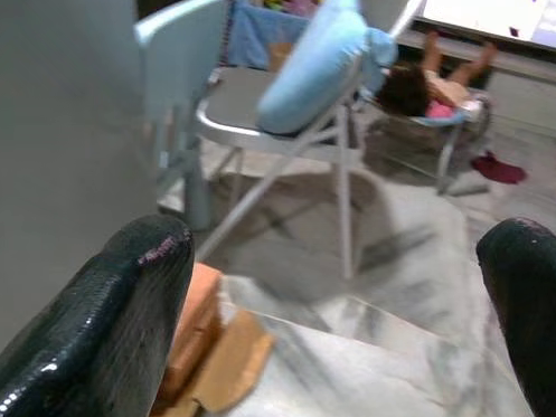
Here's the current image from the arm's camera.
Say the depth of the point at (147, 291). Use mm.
Approx. 73 mm.
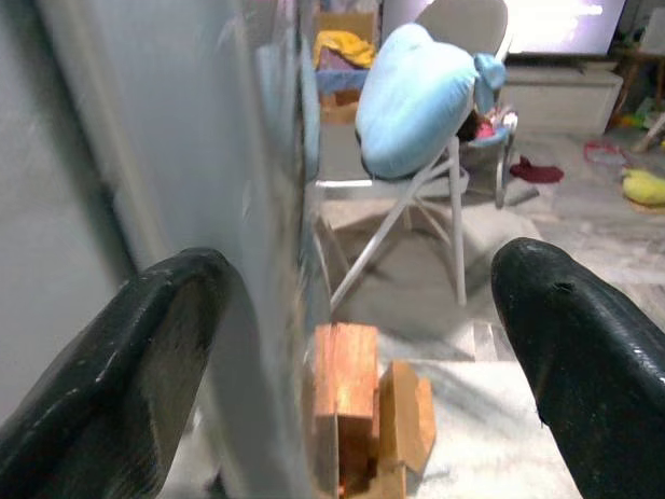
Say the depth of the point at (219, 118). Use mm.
Approx. 85 mm.
